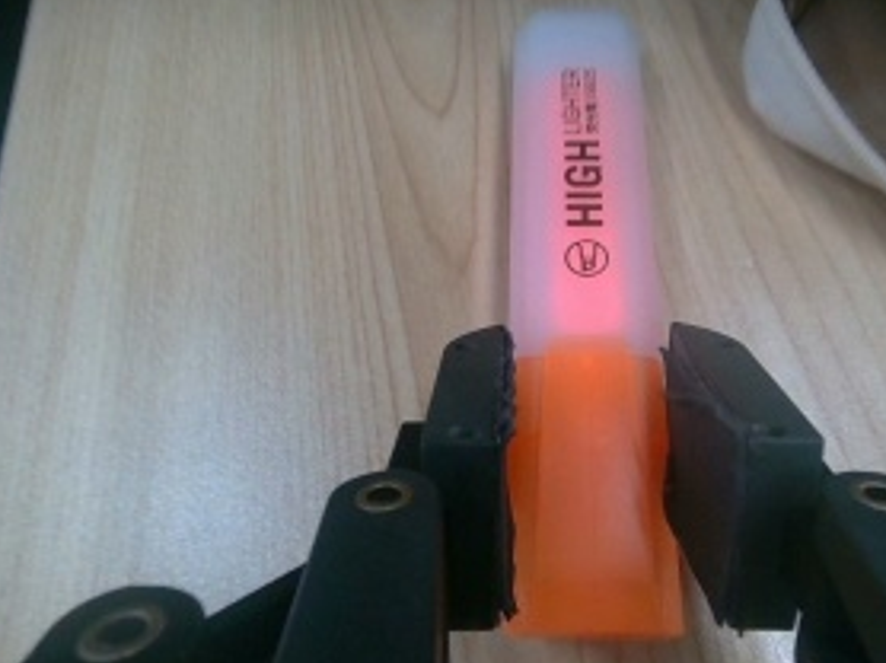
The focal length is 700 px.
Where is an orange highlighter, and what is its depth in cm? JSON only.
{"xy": [597, 556], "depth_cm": 7.5}
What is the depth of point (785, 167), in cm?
13.7
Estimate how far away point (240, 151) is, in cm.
14.8
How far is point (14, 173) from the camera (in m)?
0.150
